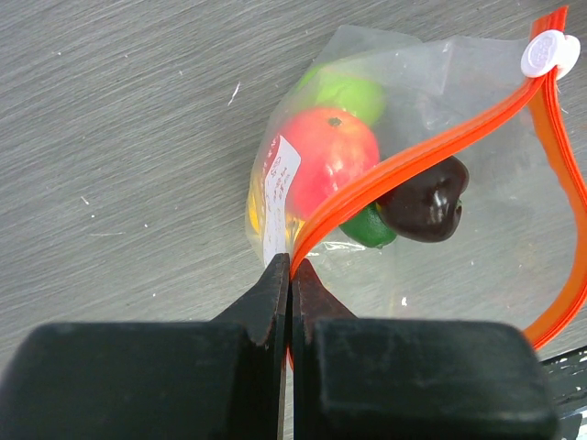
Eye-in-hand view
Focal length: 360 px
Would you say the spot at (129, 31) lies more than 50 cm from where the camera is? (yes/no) no
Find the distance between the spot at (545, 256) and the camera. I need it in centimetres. around 36.2 cm
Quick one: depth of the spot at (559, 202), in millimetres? around 356 mm
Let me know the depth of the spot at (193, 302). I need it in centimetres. around 37.2 cm
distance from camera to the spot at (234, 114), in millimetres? around 350 mm
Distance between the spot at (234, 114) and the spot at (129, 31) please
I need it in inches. around 5.0 in
